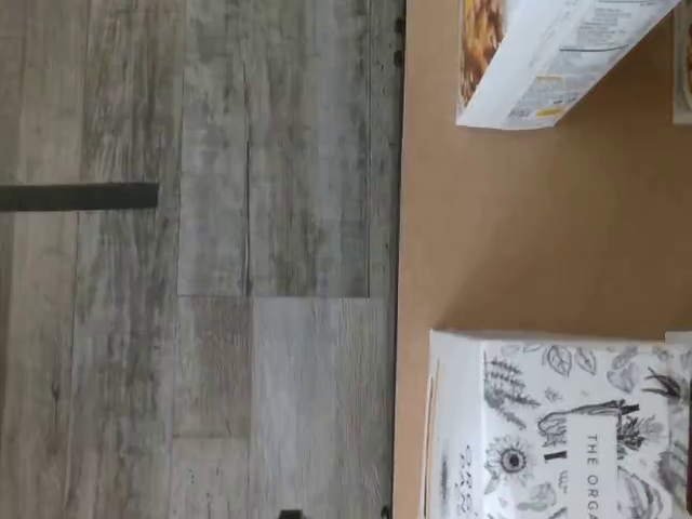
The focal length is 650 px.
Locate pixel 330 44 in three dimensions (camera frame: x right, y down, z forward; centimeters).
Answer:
(-1.8, -16.3, 47.2)

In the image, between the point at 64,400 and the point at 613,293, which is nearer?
the point at 613,293

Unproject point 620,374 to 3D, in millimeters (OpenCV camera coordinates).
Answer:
(79, 31, 197)

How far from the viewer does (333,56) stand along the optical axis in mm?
472

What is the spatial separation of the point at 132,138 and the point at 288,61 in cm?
12.4

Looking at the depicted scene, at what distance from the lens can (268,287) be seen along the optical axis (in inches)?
18.04

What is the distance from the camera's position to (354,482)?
0.448 meters

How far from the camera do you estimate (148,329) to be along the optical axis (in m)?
0.456

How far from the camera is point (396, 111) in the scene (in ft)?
1.536

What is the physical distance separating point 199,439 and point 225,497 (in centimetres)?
4.3

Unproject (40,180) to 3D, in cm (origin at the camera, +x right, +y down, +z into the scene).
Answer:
(-22.4, -6.5, 46.7)

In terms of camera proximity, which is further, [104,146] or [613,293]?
[104,146]

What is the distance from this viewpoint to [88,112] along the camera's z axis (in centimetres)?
47.0

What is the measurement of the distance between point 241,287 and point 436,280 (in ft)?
0.485

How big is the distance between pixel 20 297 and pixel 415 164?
0.292m

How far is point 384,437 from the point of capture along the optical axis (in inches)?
17.74

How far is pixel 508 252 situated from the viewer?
38.4 centimetres

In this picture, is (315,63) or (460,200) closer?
(460,200)

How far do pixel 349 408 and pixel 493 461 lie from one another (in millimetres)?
261

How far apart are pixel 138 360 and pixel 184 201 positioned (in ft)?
0.378

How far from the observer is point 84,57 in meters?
0.474
